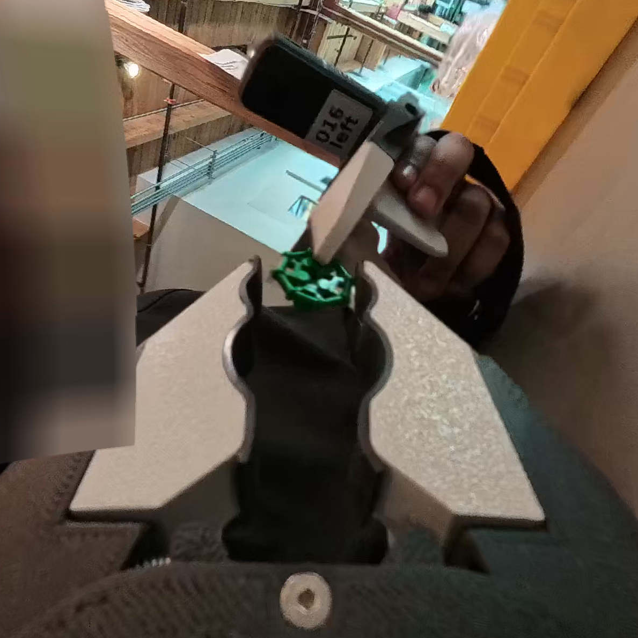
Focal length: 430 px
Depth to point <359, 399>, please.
approximately 33.2 centimetres
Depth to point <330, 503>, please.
approximately 26.1 centimetres
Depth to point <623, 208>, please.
approximately 22.3 centimetres
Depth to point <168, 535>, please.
approximately 6.5 centimetres
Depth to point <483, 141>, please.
approximately 44.7 centimetres
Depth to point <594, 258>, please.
approximately 22.5 centimetres
